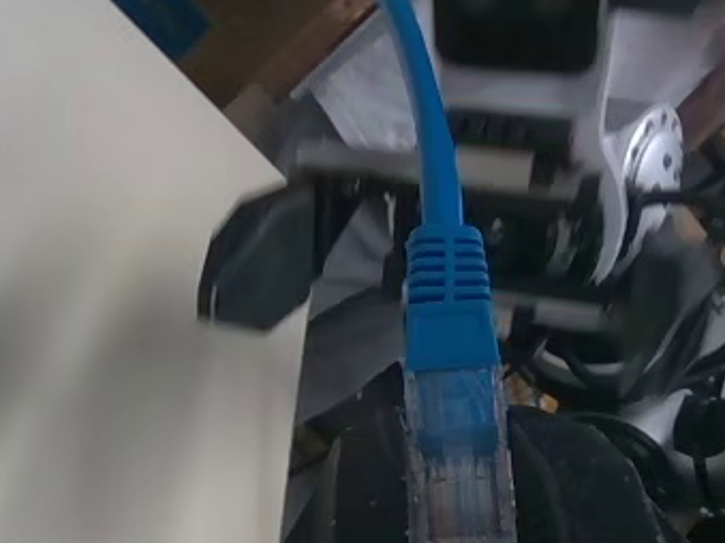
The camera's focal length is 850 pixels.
<question>From the camera, how far is the spot at (578, 50) in millimeters?</question>
<answer>About 198 millimeters.</answer>
<question>How far back from the lens is the spot at (540, 249) in millimeters?</question>
<answer>About 209 millimeters.</answer>
<question>Tell me how far into the scene the spot at (148, 432) sits, measured from the camera. (in millimeters)</question>
<answer>About 310 millimeters.</answer>
<question>Measure how far the spot at (309, 261) and the spot at (578, 50) are from each other. (in millimeters)</question>
<answer>About 79 millimeters.</answer>
<question>The spot at (309, 261) — depth in millimeters?</question>
<answer>About 204 millimeters.</answer>
